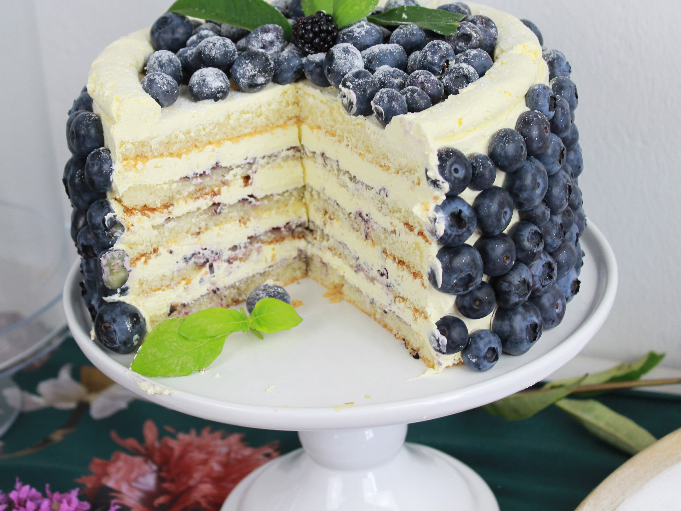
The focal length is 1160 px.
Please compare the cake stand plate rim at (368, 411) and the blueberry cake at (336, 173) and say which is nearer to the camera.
the cake stand plate rim
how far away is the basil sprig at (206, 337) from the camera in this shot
44.1 cm
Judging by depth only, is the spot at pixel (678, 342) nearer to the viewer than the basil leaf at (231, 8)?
no
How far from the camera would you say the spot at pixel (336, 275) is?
50.7 cm
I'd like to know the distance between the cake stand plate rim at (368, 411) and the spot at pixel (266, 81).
14.5 cm
